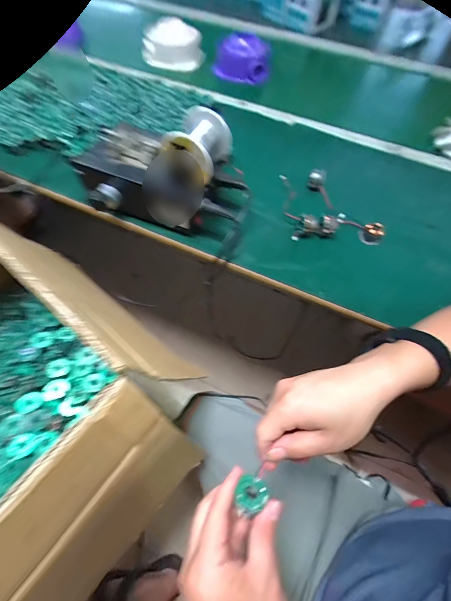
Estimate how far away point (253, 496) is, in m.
0.253
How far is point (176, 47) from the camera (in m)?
0.657
